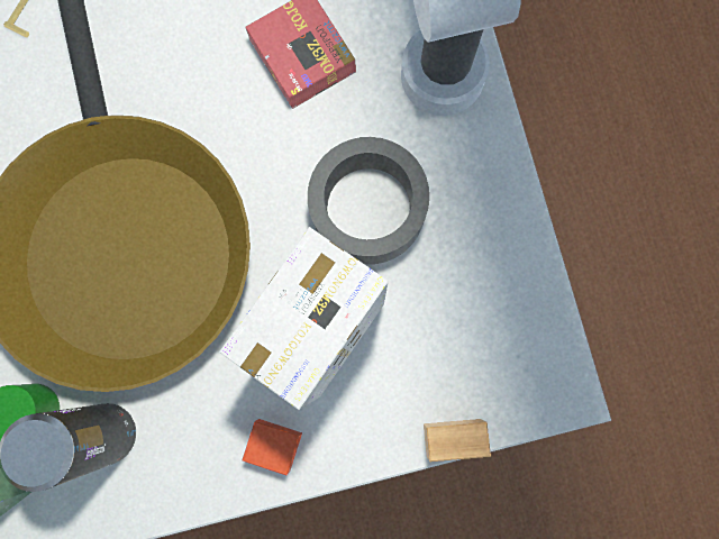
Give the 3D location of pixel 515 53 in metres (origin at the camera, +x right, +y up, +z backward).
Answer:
(0.353, 0.491, -1.529)

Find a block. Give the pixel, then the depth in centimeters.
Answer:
(456,440), 55.5 centimeters

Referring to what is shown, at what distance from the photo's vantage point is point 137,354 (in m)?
0.60

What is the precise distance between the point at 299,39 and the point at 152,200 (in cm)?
20.0

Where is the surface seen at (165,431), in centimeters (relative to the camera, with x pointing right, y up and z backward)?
(-17.2, -14.4, -59.7)

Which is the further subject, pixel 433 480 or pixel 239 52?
pixel 433 480

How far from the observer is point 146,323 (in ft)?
1.99

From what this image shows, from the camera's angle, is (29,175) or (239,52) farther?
(239,52)

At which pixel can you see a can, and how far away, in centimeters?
(64,445), 46.5 centimeters

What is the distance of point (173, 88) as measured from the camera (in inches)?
25.26

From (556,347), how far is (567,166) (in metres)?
0.98

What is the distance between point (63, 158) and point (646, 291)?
4.028 feet

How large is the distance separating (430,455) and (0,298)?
394mm

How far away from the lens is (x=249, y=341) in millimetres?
432

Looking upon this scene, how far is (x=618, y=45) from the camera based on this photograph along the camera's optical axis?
152.6cm

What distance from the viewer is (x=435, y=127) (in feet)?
2.07

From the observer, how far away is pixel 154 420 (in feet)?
1.96

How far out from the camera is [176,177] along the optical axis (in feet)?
2.05

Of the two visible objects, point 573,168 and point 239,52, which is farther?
point 573,168
